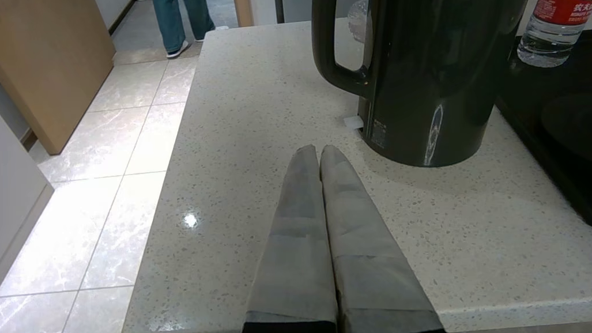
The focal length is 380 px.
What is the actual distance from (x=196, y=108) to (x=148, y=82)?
2.382m

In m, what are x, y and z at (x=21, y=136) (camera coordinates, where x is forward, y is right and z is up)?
(1.872, -1.394, 0.154)

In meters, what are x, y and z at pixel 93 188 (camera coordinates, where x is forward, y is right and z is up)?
(1.777, -0.971, -0.105)

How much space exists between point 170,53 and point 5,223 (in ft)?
6.254

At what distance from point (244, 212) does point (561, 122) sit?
365mm

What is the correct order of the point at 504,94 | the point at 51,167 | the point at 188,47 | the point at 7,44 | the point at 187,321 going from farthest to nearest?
the point at 188,47 > the point at 51,167 > the point at 7,44 > the point at 504,94 > the point at 187,321

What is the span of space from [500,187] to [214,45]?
54.1 cm

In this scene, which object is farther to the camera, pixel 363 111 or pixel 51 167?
pixel 51 167

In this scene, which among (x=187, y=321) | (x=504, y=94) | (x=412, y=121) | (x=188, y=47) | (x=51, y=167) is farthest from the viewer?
(x=188, y=47)

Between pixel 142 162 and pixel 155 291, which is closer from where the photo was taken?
pixel 155 291

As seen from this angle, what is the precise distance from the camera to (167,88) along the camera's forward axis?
2572 mm

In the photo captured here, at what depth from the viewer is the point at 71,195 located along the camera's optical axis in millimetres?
1748

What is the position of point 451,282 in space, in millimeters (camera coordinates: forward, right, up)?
(309, 127, -95)

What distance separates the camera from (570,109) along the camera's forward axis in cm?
44.7

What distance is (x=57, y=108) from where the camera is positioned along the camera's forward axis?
6.740 feet

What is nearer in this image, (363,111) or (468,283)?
(468,283)

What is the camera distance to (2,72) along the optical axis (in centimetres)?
165.0

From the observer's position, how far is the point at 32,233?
5.161 feet

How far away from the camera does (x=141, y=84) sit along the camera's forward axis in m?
2.654

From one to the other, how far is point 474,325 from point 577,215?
154mm

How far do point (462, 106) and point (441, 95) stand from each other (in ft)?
0.085

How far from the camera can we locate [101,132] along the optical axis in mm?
2179

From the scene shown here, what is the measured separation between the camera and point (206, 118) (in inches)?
20.30
